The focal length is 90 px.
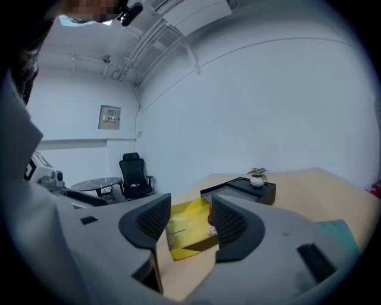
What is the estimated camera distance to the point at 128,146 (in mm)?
1849

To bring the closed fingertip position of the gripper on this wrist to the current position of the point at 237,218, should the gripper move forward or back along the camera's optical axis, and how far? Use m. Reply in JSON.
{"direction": "back", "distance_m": 0.048}

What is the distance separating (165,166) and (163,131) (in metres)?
0.586

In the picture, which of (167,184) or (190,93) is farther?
(167,184)

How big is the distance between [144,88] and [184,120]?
6.045ft

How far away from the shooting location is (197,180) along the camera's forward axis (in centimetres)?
110.2

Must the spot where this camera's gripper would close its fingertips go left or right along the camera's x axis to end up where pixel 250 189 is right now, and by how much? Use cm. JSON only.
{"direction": "right", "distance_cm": 24.8}

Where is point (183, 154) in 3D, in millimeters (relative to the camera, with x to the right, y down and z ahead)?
(-95, 57, 1215)

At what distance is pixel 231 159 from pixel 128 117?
2.360 metres

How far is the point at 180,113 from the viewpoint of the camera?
1.208 m

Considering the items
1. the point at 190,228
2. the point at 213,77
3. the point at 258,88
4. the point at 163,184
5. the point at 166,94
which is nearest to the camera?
the point at 190,228

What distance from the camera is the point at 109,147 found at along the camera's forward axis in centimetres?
155.2

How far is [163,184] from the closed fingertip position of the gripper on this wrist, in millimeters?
1655

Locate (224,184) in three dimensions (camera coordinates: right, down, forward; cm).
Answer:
(17.0, 17.5, 42.1)

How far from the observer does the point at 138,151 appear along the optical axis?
201.9 cm

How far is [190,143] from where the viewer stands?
3.709ft

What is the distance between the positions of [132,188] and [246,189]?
6.353ft

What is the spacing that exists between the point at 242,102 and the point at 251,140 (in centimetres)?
37.3

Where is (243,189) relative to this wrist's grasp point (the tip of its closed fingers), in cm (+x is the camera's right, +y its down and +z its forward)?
(22.9, 11.1, 21.8)

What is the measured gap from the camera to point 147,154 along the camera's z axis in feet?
6.110

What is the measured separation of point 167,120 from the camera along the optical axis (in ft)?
4.509

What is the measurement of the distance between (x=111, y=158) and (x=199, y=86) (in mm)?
2149

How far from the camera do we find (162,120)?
146.9cm

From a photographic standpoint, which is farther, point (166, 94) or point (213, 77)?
point (166, 94)

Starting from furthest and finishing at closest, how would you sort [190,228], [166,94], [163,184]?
[163,184] > [166,94] > [190,228]

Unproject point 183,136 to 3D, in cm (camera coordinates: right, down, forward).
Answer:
(-10.2, -19.4, 119.9)

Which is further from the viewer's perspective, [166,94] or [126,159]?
[126,159]
